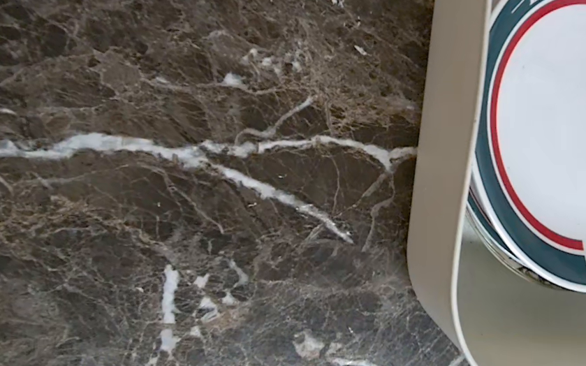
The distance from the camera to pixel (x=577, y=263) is 0.242 m.
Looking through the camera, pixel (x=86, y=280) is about 0.243 m away.
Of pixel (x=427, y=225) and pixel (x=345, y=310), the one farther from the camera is pixel (x=345, y=310).
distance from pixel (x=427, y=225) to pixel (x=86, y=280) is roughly 0.159 m
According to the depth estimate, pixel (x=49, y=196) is 0.238 m from the camera.
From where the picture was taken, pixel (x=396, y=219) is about 0.262 m away.
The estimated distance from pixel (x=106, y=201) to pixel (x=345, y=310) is 0.128 m.
